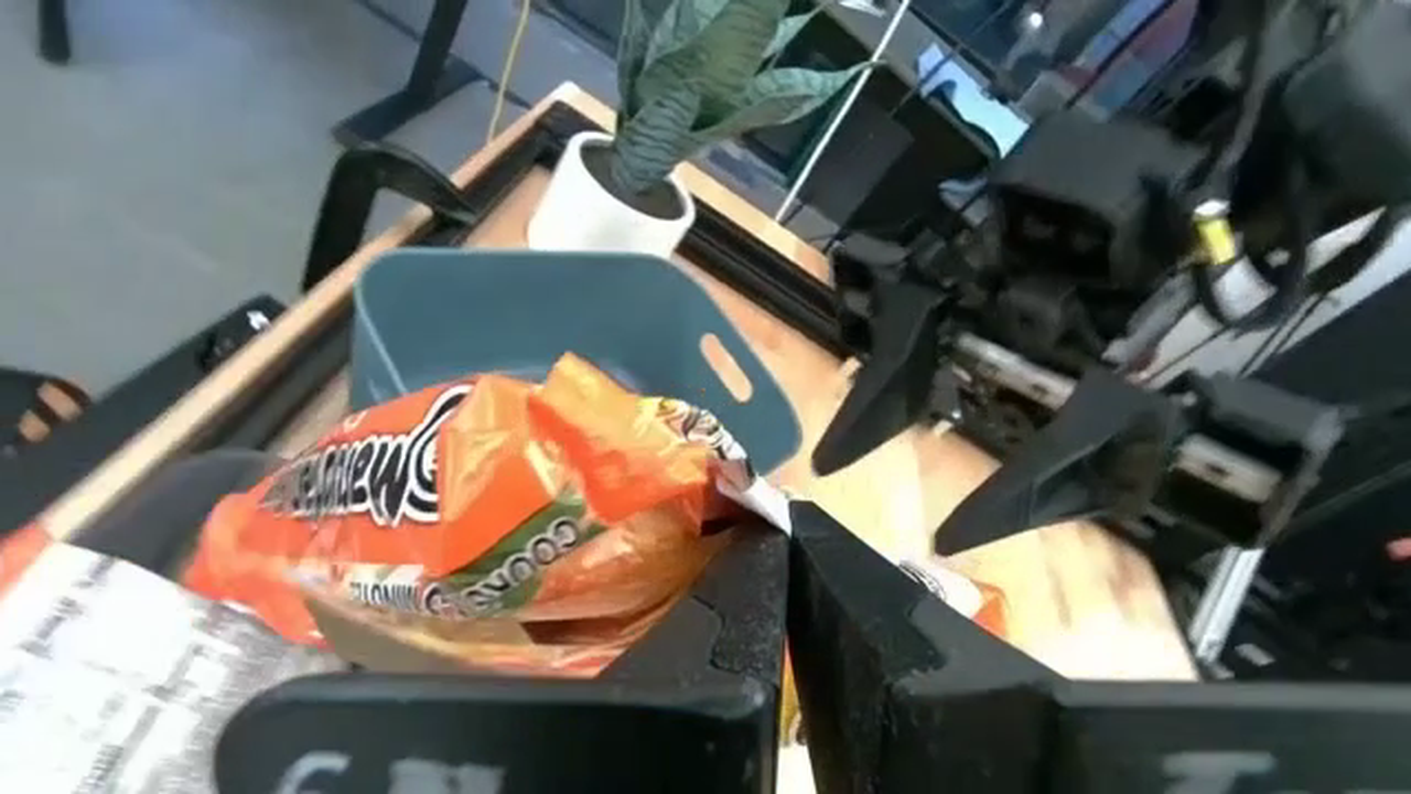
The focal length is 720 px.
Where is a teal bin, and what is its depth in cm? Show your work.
Position in the image: (468, 312)
Endpoints: (357, 310), (769, 373)
Apparent size = sqrt((769 - 357)^2 + (373 - 310)^2) = 417 px
Real size: about 21.3 cm
Depth = focal length * real size / apparent size = 720 * 21.3 / 417 = 36.8 cm
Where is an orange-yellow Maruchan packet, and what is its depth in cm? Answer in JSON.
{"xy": [501, 497], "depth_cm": 10.2}
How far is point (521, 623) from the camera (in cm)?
10.7
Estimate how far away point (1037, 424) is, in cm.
28.0
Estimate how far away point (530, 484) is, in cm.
10.0
